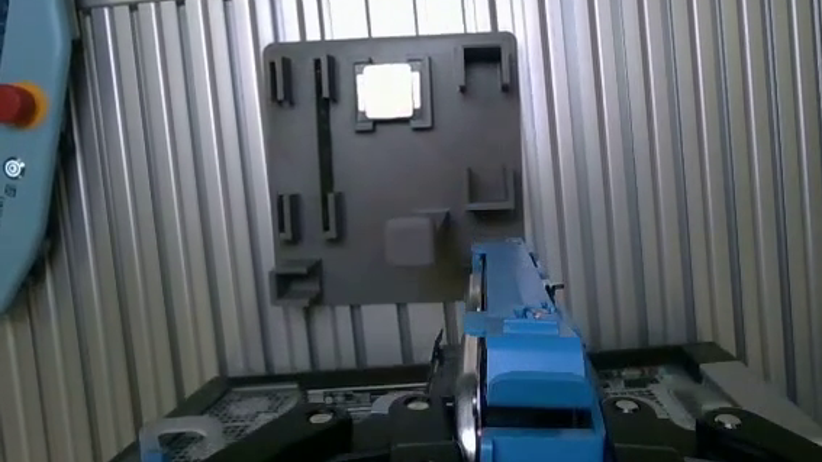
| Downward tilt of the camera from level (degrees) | 80 |
